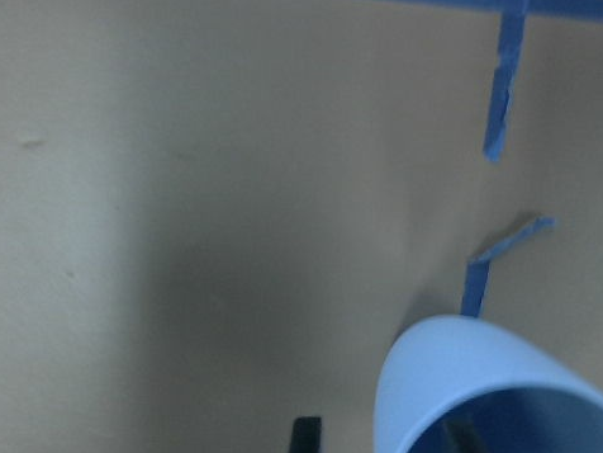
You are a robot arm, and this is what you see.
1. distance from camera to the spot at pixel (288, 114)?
Roughly 29.1 centimeters.
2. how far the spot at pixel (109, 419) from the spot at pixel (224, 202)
13.5 centimeters
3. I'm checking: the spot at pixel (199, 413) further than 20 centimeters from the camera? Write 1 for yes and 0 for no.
1
